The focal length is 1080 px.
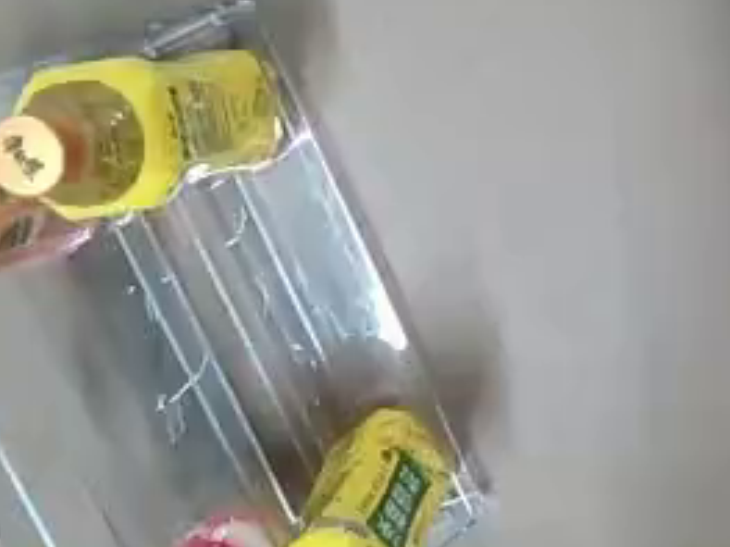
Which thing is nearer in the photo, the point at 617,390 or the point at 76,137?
the point at 76,137

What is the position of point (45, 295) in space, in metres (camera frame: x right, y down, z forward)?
(-0.178, 0.012, 0.653)

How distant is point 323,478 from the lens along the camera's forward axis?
570 millimetres

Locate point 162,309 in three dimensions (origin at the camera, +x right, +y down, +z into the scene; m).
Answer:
(-0.112, 0.020, 0.639)

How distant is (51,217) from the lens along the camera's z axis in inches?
19.72

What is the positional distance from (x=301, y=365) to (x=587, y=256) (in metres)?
0.175

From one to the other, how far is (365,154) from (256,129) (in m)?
0.066

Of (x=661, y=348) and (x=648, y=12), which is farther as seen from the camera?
(x=661, y=348)

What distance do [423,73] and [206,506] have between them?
0.935 ft

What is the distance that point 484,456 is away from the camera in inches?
24.62

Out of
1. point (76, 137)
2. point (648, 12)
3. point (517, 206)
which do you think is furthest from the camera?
point (517, 206)

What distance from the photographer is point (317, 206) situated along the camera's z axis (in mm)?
612

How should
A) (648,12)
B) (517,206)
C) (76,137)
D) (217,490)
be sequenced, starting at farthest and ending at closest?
(217,490) → (517,206) → (648,12) → (76,137)

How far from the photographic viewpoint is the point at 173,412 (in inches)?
25.71

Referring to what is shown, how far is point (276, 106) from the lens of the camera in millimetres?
588

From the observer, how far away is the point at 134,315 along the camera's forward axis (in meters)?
0.645

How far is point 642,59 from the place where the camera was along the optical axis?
1.820ft

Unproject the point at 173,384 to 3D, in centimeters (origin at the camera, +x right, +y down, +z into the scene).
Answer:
(-10.7, 6.3, 65.0)

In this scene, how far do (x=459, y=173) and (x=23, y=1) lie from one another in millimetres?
256

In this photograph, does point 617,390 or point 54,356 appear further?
point 54,356

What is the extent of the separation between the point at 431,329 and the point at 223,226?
5.09 inches

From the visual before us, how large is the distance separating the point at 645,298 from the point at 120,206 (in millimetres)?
289

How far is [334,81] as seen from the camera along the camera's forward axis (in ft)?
1.949
